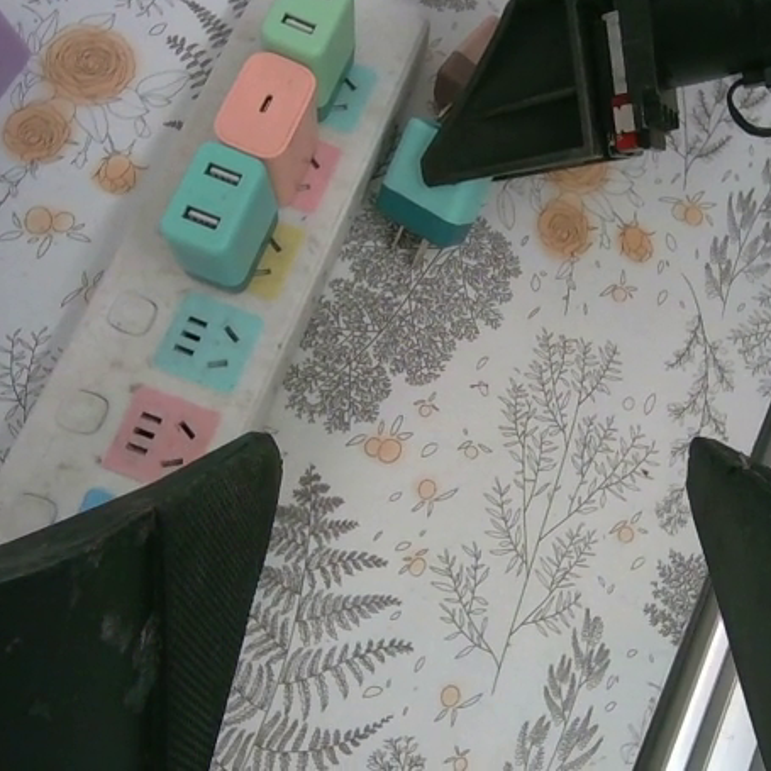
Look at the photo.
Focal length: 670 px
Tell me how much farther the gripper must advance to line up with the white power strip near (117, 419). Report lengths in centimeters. ~6 centimetres
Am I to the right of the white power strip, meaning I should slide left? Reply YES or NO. YES
